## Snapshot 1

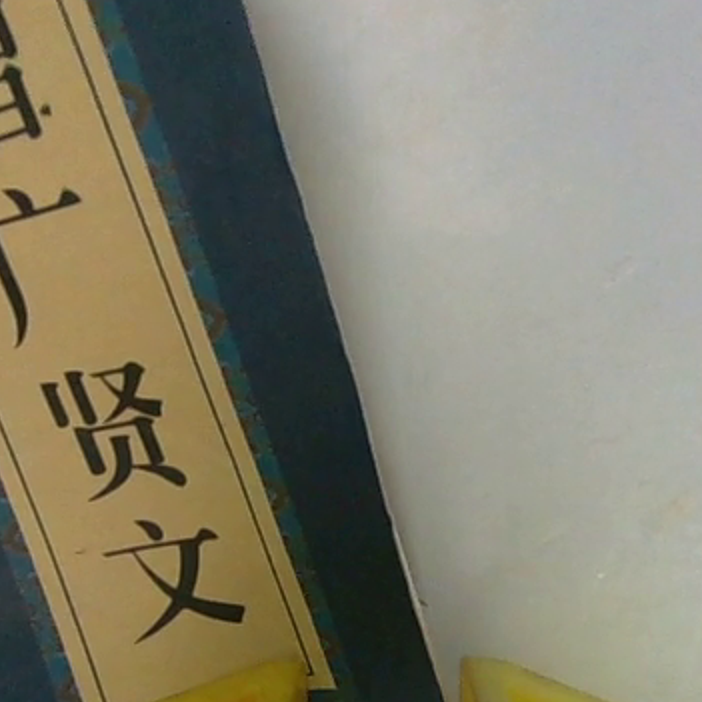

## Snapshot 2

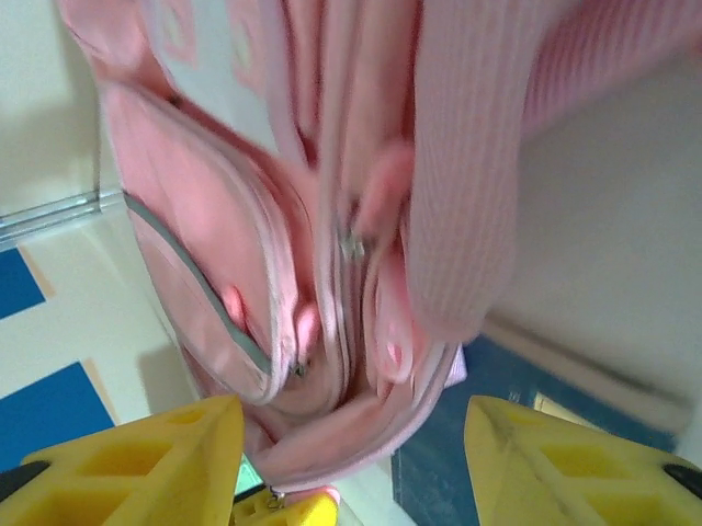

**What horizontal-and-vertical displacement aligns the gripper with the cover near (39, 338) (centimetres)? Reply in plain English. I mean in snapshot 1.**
The offset is 3.4 centimetres to the left and 4.5 centimetres up.

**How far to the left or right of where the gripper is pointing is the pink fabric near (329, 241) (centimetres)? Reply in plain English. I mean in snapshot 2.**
Probably 0.8 centimetres to the left.

